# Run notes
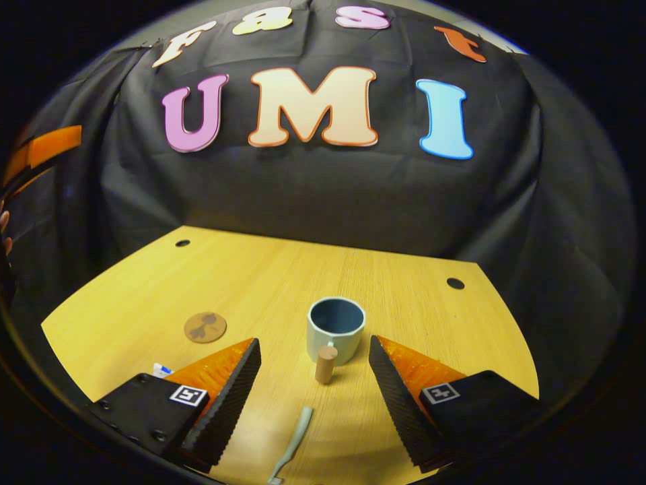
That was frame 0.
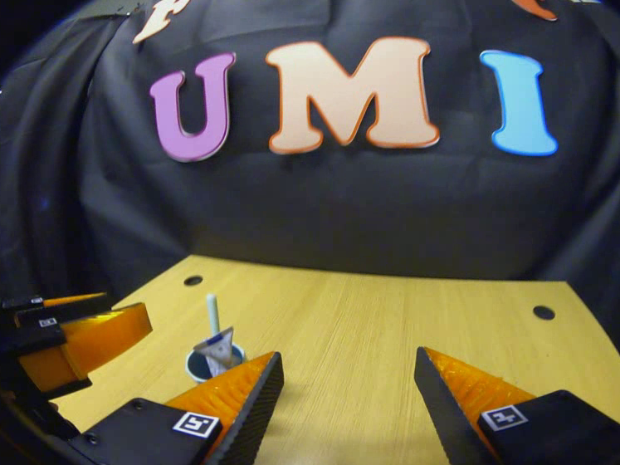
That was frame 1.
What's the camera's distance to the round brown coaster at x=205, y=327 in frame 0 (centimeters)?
31.4

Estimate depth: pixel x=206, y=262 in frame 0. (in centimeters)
53.1

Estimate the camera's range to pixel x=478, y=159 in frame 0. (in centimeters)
46.6

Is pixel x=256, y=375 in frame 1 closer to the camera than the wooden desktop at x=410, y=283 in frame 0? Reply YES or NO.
YES

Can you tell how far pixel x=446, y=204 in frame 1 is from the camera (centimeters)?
53.2

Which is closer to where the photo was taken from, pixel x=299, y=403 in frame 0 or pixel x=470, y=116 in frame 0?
pixel x=299, y=403 in frame 0

